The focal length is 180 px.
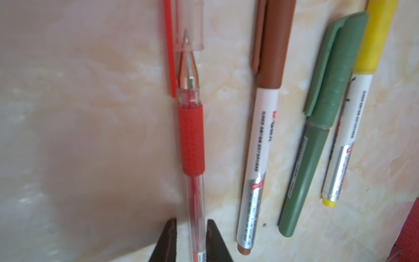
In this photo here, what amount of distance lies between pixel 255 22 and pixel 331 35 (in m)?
0.05

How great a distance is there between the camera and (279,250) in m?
0.17

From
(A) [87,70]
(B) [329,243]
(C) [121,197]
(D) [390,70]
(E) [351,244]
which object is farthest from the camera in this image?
(E) [351,244]

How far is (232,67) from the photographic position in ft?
0.28

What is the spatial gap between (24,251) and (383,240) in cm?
44.6

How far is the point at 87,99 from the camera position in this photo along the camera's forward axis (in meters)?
0.06

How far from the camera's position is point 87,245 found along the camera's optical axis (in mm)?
76

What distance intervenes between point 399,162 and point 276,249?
18.6cm

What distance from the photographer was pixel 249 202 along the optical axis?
109mm

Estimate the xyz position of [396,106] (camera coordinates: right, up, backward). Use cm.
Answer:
(16.7, 2.1, -18.3)

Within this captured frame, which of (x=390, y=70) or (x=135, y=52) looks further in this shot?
(x=390, y=70)

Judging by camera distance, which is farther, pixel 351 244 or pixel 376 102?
pixel 351 244

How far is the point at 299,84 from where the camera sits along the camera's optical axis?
110 mm

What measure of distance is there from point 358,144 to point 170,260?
0.18m

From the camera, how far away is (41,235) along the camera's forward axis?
0.216 ft

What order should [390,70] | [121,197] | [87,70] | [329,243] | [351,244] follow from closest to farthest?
1. [87,70]
2. [121,197]
3. [390,70]
4. [329,243]
5. [351,244]

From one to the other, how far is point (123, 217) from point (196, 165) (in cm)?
4.1

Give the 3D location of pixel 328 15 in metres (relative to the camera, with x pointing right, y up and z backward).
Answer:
(0.064, 0.059, -0.104)

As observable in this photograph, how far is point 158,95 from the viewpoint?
71 millimetres

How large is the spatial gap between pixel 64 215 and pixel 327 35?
149 millimetres

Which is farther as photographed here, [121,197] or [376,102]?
[376,102]

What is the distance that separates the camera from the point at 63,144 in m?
0.06

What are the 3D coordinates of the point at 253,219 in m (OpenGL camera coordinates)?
(0.025, -0.048, -0.113)
